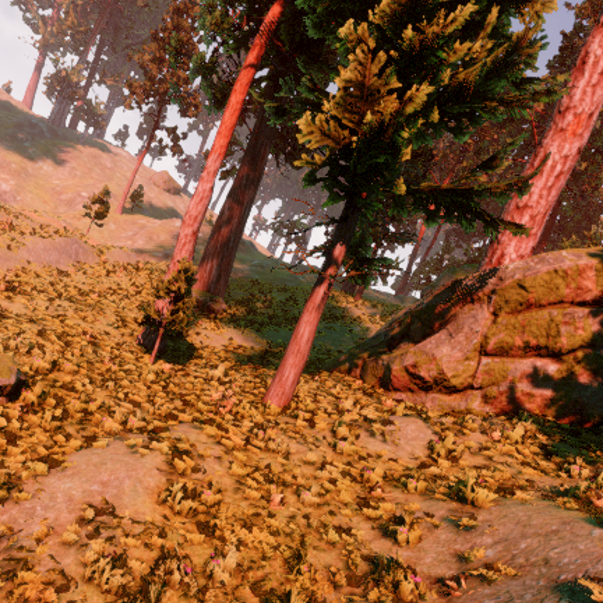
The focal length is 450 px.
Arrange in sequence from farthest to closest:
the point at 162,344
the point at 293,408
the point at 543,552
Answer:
1. the point at 162,344
2. the point at 293,408
3. the point at 543,552

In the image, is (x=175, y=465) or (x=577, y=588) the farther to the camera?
(x=175, y=465)

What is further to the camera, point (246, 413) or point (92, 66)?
point (92, 66)

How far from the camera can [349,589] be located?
17.7 feet

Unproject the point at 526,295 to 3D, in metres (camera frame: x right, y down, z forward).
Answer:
(6.49, -0.08, 14.11)

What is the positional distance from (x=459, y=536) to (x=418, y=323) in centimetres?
1038

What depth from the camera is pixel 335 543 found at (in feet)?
20.1

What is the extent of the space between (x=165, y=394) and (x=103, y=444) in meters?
4.10

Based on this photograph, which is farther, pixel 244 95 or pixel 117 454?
pixel 244 95

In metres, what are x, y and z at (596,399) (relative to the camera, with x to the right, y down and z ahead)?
(8.06, 2.81, 13.25)

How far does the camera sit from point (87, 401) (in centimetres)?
977

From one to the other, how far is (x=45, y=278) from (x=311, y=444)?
663 inches

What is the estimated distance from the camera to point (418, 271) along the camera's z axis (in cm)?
6798

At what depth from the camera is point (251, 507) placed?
268 inches

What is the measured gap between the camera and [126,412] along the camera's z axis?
32.7 ft

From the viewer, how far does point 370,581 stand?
5555mm

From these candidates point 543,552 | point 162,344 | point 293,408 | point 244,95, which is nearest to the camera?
point 543,552

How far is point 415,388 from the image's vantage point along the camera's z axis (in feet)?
48.5

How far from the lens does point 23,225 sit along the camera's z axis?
24.5 metres

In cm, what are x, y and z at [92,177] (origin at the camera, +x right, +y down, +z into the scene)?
(-2924, -1703, 6120)

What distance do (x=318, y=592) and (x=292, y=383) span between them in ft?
24.0

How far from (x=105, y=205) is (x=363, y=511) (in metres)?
30.2

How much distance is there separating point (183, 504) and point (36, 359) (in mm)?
6882
